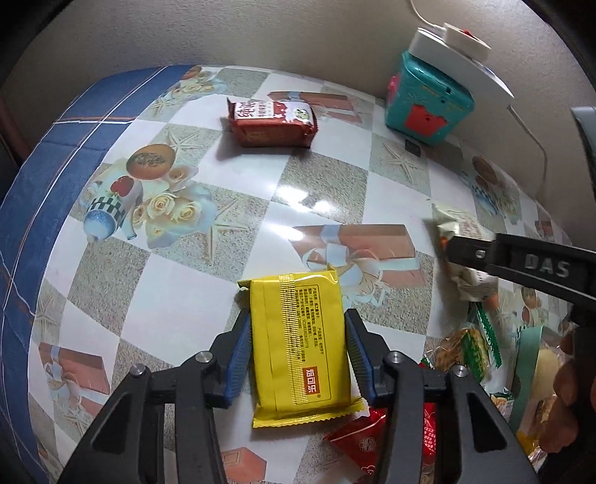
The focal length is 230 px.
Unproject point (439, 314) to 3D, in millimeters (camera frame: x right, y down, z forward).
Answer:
(105, 43, 141)

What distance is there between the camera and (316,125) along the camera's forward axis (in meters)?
0.161

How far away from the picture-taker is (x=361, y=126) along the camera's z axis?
0.652 feet

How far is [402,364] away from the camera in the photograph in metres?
0.069

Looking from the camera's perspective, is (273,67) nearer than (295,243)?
No

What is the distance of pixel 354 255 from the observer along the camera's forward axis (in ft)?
0.484

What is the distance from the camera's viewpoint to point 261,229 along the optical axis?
0.145 metres

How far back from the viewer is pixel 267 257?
0.139 m

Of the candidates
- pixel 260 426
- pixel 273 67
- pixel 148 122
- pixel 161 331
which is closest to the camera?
pixel 260 426

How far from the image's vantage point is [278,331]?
10.6cm

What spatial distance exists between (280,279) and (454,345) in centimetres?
12.2

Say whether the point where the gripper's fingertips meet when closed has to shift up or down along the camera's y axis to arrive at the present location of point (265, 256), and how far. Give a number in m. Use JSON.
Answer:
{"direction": "up", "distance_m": 0.035}

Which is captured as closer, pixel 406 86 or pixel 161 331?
pixel 161 331

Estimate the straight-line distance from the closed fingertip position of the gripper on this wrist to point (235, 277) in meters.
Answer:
0.042

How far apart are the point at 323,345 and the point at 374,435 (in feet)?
0.203

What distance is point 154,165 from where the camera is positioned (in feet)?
0.496

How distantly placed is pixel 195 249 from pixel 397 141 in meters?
0.215

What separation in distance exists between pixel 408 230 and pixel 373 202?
3.4 cm

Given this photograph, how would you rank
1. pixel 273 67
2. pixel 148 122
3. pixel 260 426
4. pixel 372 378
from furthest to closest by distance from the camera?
1. pixel 273 67
2. pixel 148 122
3. pixel 260 426
4. pixel 372 378

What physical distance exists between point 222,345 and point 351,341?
0.057m

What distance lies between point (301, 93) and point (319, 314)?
230 mm

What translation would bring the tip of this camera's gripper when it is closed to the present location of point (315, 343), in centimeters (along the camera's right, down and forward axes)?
(0.9, 0.8, -2.4)

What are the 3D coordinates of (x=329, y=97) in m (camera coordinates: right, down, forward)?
(0.037, -0.178, 0.210)

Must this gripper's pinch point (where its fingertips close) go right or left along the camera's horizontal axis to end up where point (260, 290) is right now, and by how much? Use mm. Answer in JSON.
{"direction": "left", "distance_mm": 18}

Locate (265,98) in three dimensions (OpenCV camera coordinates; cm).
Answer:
(-3.3, -16.6, 19.7)

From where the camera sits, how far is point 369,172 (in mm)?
176

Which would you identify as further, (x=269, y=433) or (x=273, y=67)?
(x=273, y=67)
